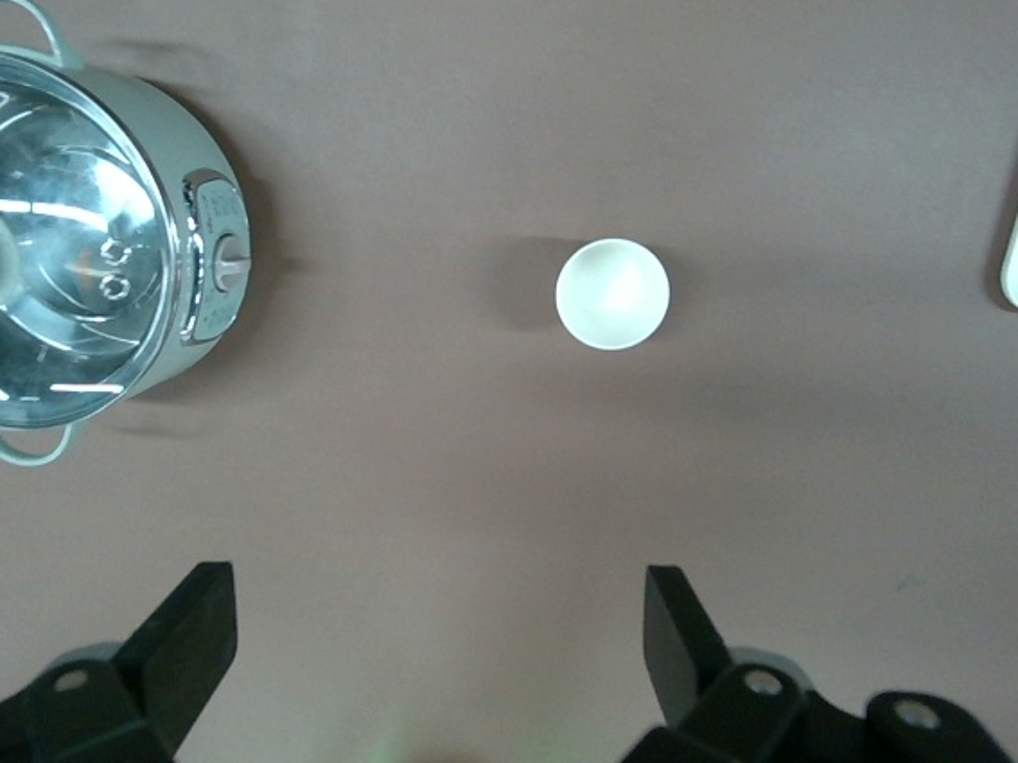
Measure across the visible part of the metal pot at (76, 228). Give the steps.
Actual size: about 25.1 cm
Edge pixels: (76, 54), (76, 435)
Apparent size = 435 - 54 = 381 px
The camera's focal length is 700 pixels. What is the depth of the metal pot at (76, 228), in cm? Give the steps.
Distance from the camera = focal length * actual size / apparent size = 700 * 25.1 / 381 = 46.1 cm
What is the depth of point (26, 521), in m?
0.638
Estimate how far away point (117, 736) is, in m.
0.085
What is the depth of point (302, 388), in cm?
59.4
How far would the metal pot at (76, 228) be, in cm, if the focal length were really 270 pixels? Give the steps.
Distance from the camera = focal length * actual size / apparent size = 270 * 25.1 / 381 = 17.8 cm
